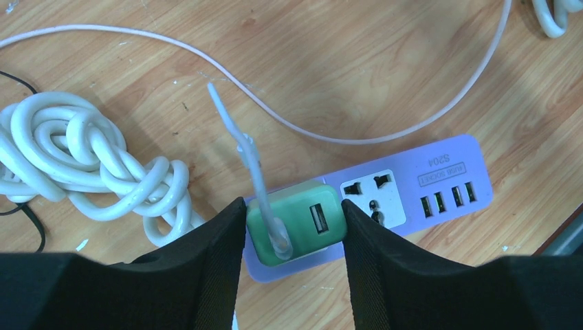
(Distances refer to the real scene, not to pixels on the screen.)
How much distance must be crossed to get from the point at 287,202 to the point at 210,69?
12.1cm

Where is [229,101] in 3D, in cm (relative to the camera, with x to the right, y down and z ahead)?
(-4.5, -4.4, 19.6)

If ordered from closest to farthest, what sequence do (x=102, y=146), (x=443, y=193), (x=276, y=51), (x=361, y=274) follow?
(x=361, y=274), (x=102, y=146), (x=443, y=193), (x=276, y=51)

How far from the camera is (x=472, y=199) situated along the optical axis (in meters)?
0.185

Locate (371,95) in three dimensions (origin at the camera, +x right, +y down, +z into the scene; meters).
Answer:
(0.053, -0.052, 0.210)

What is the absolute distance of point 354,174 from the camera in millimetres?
173

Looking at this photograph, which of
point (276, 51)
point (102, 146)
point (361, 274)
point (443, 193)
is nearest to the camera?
point (361, 274)

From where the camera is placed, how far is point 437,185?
0.180m

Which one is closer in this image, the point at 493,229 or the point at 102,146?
the point at 102,146

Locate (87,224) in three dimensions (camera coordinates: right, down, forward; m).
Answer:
(-0.129, 0.035, 0.180)

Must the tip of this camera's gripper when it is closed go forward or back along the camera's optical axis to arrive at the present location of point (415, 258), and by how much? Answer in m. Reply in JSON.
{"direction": "back", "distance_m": 0.074}

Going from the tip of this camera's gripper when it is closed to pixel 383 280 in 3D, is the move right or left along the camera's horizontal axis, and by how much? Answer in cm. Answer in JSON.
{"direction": "right", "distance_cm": 2.1}

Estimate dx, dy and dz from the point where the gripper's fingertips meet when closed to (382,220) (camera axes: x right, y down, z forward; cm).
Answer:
(5.1, 1.2, 2.5)

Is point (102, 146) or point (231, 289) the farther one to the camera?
point (102, 146)

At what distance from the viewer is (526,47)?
229 mm

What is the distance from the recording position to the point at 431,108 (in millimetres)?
216

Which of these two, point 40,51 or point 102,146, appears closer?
point 102,146

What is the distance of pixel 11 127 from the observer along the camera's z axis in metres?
0.139

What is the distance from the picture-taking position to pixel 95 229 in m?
0.181

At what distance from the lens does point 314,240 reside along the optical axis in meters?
0.122

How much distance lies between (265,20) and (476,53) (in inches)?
6.28

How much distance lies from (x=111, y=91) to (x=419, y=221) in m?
0.207

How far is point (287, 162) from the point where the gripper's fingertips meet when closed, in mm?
55

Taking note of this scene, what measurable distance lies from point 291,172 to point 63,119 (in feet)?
0.435

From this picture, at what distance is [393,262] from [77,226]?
0.192 meters

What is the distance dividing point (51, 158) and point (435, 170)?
0.209m

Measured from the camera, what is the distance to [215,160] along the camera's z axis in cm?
19.3
